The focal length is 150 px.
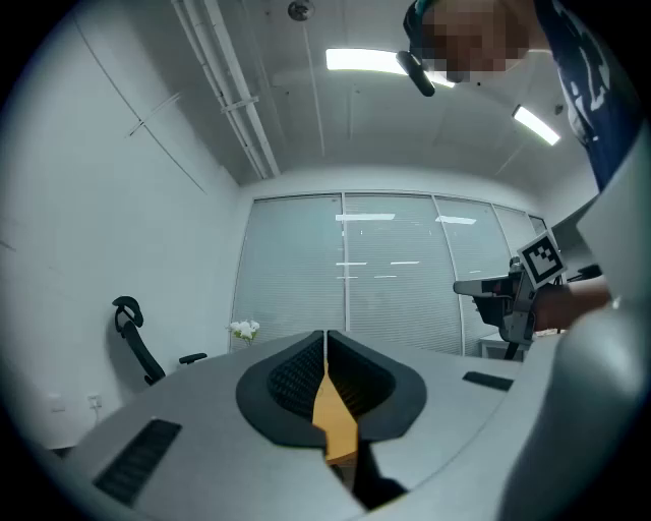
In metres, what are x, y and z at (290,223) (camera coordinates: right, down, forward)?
(-0.368, -0.370, 1.604)

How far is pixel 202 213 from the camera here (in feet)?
4.144

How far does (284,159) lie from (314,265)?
1696mm

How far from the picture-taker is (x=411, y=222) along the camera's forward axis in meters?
1.481

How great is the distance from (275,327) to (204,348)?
0.754m

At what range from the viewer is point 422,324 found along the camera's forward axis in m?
1.147

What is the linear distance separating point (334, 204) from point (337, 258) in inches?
25.26

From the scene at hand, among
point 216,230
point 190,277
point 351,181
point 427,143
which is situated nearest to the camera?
point 190,277

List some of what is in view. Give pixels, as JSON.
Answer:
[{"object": "glass partition", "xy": [392, 254]}]

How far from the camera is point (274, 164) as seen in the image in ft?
5.528

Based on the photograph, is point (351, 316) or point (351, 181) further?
point (351, 181)

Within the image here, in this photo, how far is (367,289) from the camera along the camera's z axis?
129.9cm

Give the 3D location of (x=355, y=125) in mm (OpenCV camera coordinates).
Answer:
(470, -2024, 1904)

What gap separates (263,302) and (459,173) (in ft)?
10.142

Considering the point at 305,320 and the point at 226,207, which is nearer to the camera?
the point at 305,320

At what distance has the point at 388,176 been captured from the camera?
171.4cm

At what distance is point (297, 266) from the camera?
56.48 inches

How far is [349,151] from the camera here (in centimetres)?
194.1
